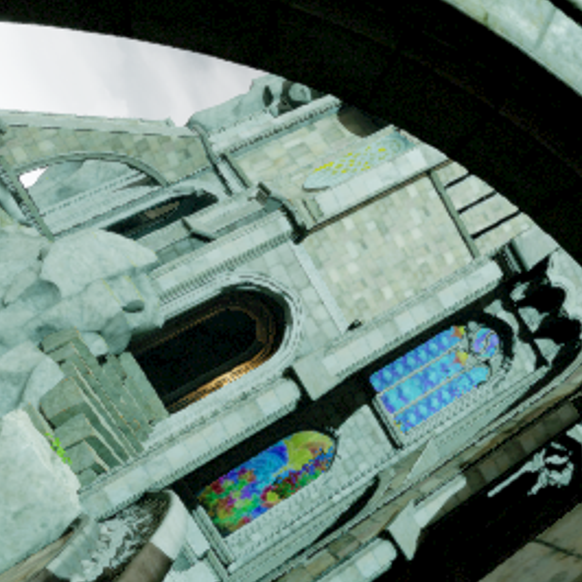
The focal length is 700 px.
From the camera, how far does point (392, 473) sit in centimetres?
2033

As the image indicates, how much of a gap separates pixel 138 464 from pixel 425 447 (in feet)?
31.6

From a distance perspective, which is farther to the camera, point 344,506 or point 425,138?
point 344,506

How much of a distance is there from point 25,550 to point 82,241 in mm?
8782

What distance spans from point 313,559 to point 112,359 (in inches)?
311

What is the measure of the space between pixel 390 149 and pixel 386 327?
29.8 feet

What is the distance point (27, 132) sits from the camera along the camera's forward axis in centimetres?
2614

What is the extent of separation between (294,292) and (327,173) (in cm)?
429

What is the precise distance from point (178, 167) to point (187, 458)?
53.3 ft

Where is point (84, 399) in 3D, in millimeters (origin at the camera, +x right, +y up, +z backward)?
(-4523, -2604, -17378)

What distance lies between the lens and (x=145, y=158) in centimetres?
2825

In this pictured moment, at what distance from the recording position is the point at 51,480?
1413 centimetres

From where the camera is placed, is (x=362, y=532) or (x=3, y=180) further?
(x=3, y=180)

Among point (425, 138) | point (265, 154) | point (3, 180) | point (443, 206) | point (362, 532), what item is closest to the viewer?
point (425, 138)

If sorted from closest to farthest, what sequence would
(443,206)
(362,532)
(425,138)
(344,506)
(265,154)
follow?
(425,138) → (362,532) → (344,506) → (443,206) → (265,154)

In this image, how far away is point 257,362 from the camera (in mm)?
27056

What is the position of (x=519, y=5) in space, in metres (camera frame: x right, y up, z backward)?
(0.78, 0.95, -2.36)

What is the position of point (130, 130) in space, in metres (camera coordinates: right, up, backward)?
(-5.30, 5.50, -27.65)

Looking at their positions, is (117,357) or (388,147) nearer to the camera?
(117,357)

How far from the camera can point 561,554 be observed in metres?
2.44

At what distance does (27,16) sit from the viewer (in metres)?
2.67

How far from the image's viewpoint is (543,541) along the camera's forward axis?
263 centimetres

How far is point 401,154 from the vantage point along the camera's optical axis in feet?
75.4
